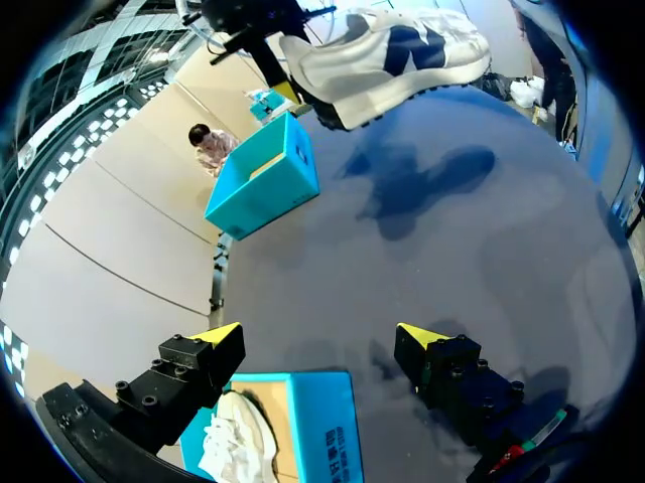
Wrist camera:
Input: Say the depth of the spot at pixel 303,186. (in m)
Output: 0.503 meters.
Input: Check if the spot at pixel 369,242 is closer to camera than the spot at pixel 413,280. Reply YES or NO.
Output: NO.
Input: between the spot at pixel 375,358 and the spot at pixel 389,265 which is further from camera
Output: The spot at pixel 389,265.
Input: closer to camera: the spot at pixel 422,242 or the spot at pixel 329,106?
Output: The spot at pixel 329,106.
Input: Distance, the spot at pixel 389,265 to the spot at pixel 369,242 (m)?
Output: 0.064 meters.
